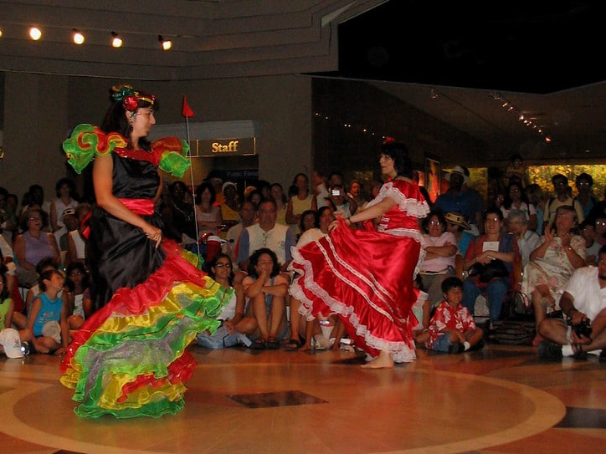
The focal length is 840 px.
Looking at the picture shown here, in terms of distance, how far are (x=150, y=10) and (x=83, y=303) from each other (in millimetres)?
5503

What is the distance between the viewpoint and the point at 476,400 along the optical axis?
4.76 meters

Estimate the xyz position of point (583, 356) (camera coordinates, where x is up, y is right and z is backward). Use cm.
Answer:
(-107, 231, -691)

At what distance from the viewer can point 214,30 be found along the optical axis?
11.9 m

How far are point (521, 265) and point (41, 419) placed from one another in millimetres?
5512

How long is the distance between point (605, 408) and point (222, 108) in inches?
363

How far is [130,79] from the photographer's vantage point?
515 inches

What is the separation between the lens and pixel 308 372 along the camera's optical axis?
19.1 feet

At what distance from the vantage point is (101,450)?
3.57m

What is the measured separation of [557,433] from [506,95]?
34.6 feet

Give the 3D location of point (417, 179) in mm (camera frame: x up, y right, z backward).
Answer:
(872, 2088, -15339)

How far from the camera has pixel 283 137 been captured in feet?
40.7

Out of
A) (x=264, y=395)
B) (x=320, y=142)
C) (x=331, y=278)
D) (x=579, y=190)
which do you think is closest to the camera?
(x=264, y=395)

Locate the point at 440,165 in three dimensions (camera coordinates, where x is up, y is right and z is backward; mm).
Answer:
(1272, 2827, -17239)

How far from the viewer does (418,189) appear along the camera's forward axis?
6345 millimetres

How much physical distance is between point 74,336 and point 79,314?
4023 mm

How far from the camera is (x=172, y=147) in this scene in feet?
15.4

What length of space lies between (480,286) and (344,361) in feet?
7.96

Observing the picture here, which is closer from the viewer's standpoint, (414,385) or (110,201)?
(110,201)

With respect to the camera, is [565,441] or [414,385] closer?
[565,441]

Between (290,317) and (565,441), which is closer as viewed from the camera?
(565,441)

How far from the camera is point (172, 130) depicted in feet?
43.8

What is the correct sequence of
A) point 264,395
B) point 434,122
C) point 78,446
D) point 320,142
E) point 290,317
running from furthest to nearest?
point 434,122 → point 320,142 → point 290,317 → point 264,395 → point 78,446
